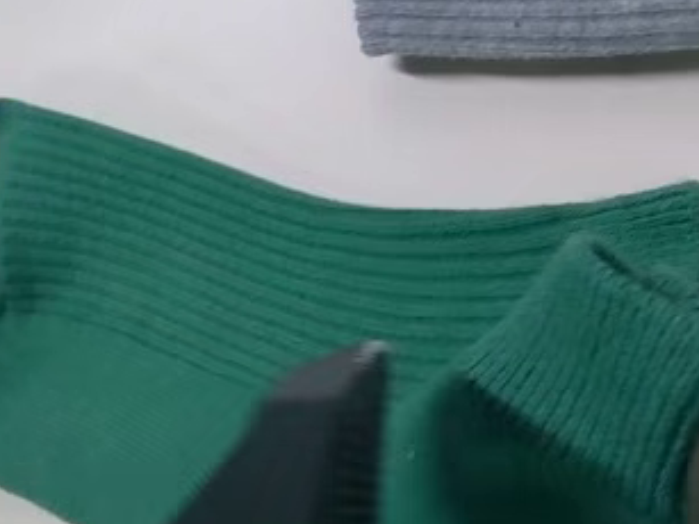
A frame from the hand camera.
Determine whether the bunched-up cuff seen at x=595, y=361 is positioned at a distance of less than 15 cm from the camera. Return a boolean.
True
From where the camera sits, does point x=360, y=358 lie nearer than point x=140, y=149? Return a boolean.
True
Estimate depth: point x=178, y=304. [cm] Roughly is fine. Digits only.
17
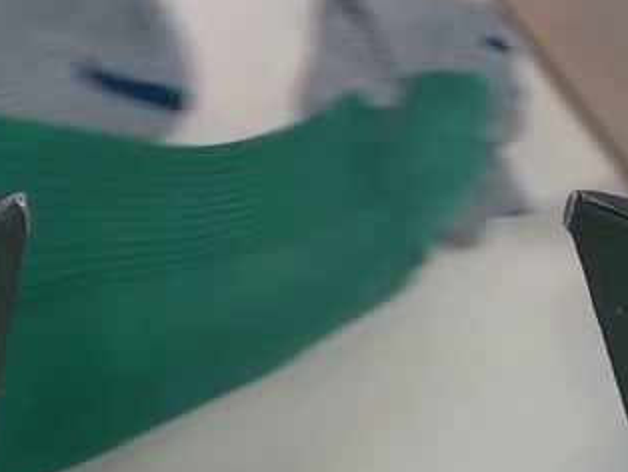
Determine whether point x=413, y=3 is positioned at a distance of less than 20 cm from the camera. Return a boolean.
False
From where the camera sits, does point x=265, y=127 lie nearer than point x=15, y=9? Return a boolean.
False
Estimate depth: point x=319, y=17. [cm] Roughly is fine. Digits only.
31
